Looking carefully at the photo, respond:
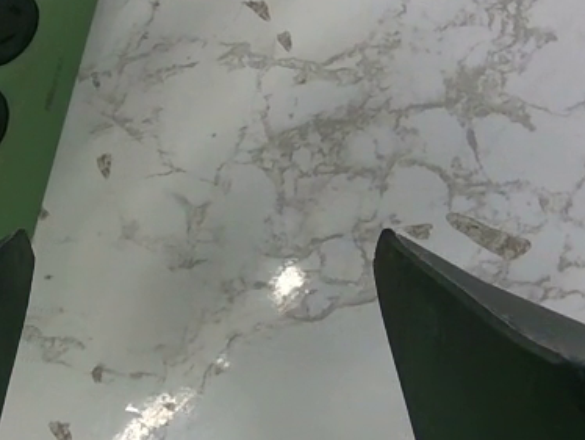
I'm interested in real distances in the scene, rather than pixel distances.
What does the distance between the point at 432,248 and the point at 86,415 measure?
0.138m

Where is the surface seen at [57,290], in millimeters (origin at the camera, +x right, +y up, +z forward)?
(-94, -29, 239)

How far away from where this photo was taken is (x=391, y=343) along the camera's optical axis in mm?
146

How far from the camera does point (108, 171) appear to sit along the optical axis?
9.69 inches

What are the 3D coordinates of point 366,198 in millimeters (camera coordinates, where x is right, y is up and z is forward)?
(26, 8, 224)

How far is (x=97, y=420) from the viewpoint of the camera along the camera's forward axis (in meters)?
0.224

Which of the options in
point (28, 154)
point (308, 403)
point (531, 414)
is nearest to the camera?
point (531, 414)

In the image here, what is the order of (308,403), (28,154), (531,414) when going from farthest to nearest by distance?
(28,154)
(308,403)
(531,414)

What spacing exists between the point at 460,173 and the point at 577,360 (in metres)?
0.144

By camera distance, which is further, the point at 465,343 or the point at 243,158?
the point at 243,158

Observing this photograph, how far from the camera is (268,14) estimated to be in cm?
24.9

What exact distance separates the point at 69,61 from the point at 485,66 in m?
0.168

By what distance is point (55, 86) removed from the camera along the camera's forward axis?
0.245 meters

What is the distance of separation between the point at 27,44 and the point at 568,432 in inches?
9.11

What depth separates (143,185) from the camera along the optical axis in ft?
0.794

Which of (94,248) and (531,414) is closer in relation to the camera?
(531,414)

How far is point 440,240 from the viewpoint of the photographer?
21.6 centimetres

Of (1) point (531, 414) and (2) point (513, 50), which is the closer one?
(1) point (531, 414)

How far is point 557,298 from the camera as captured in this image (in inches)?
8.08

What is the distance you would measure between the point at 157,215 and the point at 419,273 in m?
0.137

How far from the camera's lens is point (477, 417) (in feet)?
0.337

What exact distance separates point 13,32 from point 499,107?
191 mm

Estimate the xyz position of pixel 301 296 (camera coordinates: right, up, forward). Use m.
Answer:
(0.002, -0.026, 0.220)
